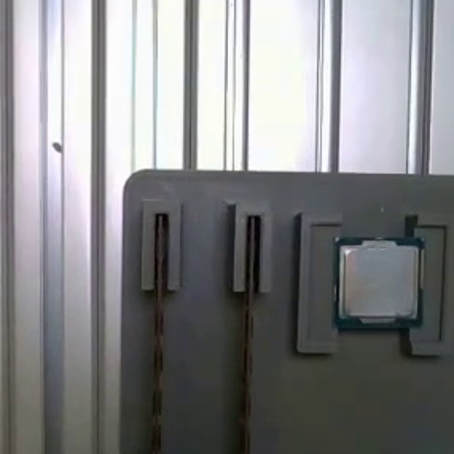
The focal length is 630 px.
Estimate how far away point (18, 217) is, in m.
0.27
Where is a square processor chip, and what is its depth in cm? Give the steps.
Pixel: (379, 295)
Endpoints: (378, 239), (378, 327)
Apparent span = 327 − 239 = 88 px
Real span ≈ 3.6 cm
Depth = focal length × real span / apparent span = 630 × 3.6 / 88 = 25.8 cm
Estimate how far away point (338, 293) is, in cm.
25.8
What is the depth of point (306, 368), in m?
0.27
